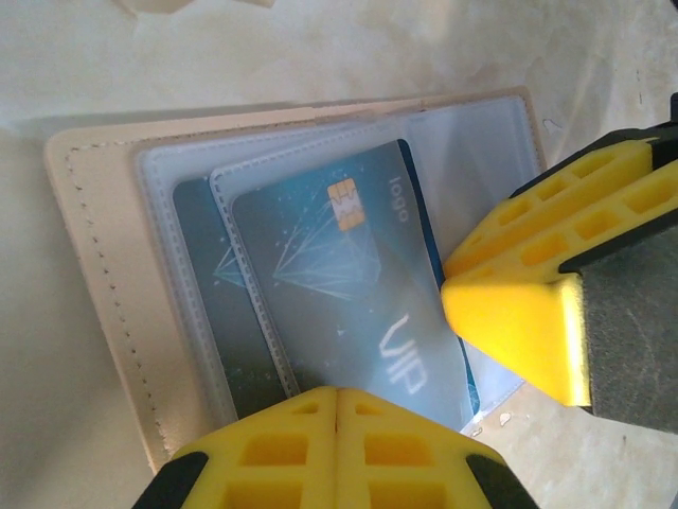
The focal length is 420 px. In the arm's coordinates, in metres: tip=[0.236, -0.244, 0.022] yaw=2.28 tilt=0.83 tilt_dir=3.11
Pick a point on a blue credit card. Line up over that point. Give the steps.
Blue credit card: at (337, 239)
Spot straight below the gripper: (309, 401)
Offset right in the image ~ 0.004 m
Offset up in the image ~ 0.040 m
Image right, in the arm's axes = (cos(yaw), sin(yaw)) = (cos(2.28), sin(2.28)) = (-0.651, 0.759)
Image up, in the arm's axes = (-sin(yaw), cos(yaw)) = (-0.759, -0.651)
Move = offset right * image right + offset up * image up = 0.004 * (-0.651, 0.759) + 0.040 * (-0.759, -0.651) = (-0.033, -0.023) m
Goal = tip + move = (0.236, -0.244) + (-0.033, -0.023) = (0.203, -0.267) m
Length of the move = sqrt((-0.033)**2 + (-0.023)**2) = 0.040 m
Lined up before the move (within 0.02 m)? 0.040 >= 0.02, so no
